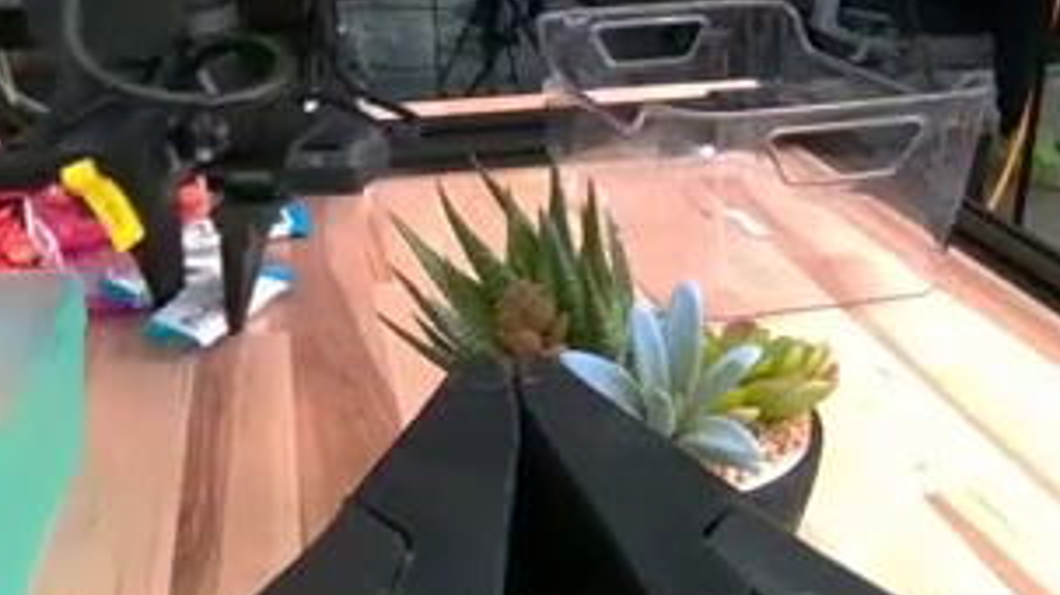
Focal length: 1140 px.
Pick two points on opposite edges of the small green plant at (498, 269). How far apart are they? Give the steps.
True size ~ 6.5 cm
Endpoints: (429, 273), (628, 263)
Apparent size = sqrt((628 - 429)**2 + (273 - 263)**2) = 199 px
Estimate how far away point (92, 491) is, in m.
0.43
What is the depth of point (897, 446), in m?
0.44
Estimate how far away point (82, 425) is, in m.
0.45
